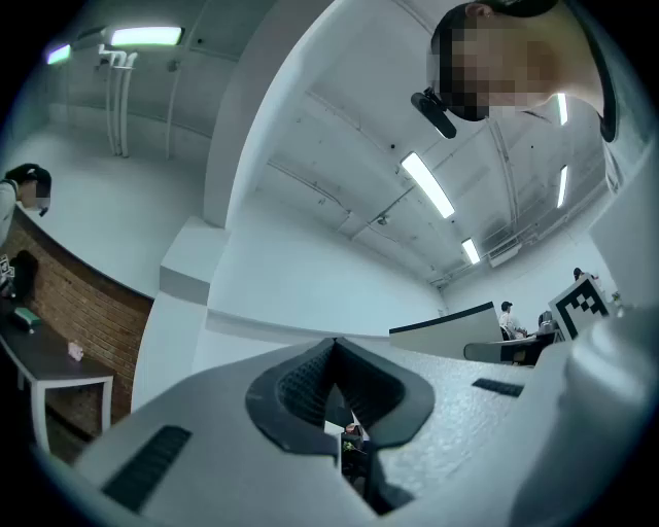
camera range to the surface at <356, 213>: 2.32 metres
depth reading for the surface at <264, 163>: 1.58 metres
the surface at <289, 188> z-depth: 1.97 metres
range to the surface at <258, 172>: 1.58 metres
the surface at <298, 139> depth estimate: 1.64 metres
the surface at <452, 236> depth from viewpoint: 2.95 metres
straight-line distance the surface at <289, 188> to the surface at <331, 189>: 0.61 metres
